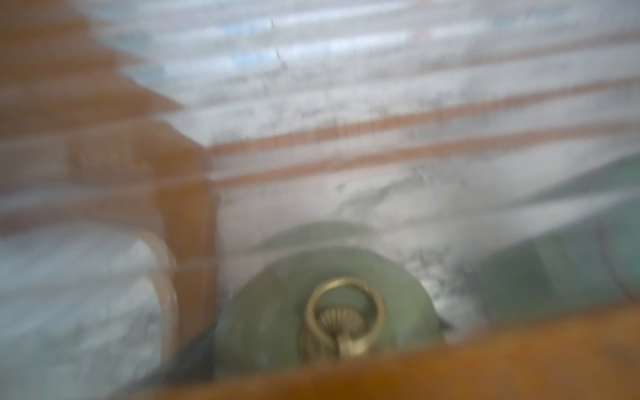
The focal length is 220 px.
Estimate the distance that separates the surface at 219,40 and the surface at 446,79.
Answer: 25.5 centimetres
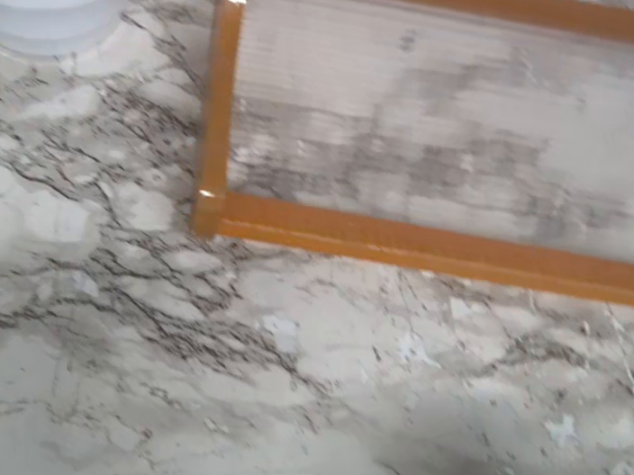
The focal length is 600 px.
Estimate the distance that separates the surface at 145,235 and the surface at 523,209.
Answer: 19.5 centimetres
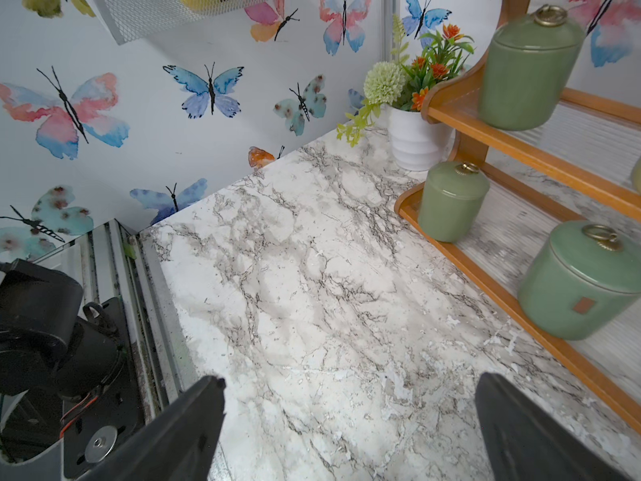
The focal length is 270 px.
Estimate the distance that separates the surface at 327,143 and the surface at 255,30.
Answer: 24.1 centimetres
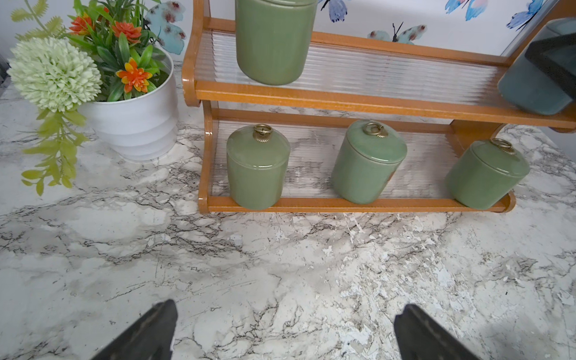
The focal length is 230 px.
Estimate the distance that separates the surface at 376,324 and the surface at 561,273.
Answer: 32.1 centimetres
